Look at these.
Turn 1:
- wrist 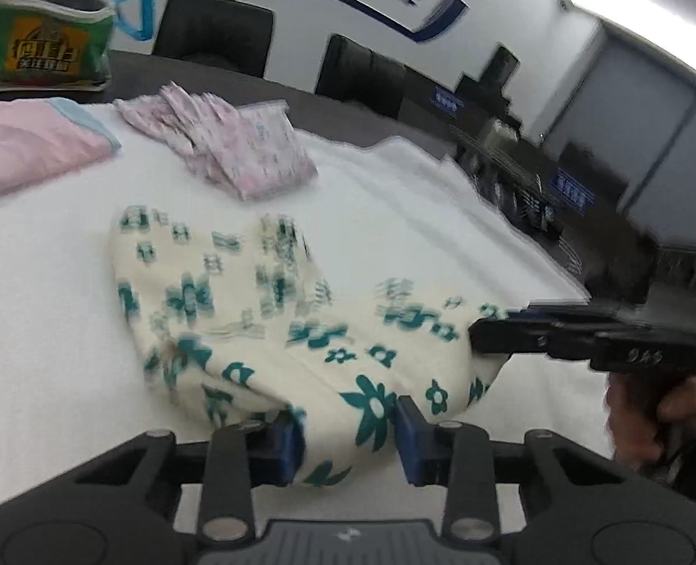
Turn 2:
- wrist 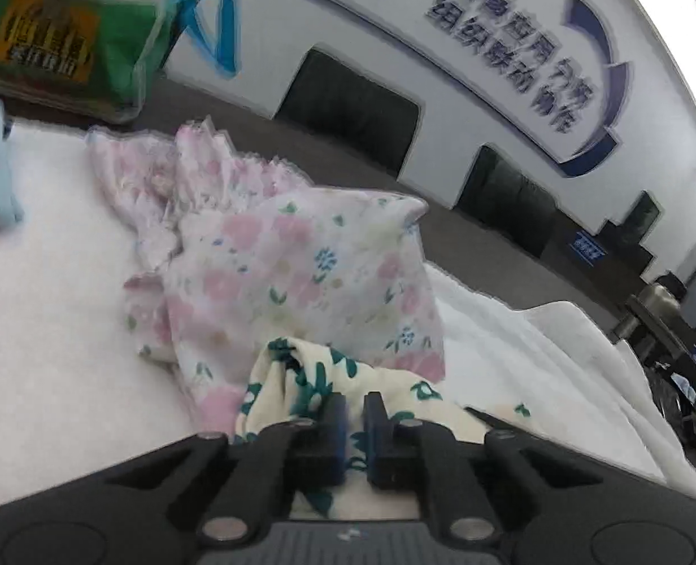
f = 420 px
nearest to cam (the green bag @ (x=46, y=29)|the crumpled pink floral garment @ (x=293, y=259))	the crumpled pink floral garment
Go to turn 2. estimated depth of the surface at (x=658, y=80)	2.49 metres
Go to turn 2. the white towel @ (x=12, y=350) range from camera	0.13 metres
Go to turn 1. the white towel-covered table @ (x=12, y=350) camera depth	0.18 metres
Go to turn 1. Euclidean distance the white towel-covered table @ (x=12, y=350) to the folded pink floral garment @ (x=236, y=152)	0.32 metres
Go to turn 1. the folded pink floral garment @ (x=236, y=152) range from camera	0.43 metres
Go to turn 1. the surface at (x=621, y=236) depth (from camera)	2.04 metres
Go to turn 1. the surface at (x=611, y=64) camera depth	3.31 metres
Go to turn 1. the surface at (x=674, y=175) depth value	3.03 metres
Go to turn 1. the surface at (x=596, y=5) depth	3.10 metres
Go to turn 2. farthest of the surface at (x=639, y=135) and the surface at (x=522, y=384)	the surface at (x=639, y=135)
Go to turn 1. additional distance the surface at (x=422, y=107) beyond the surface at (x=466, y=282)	2.35 metres
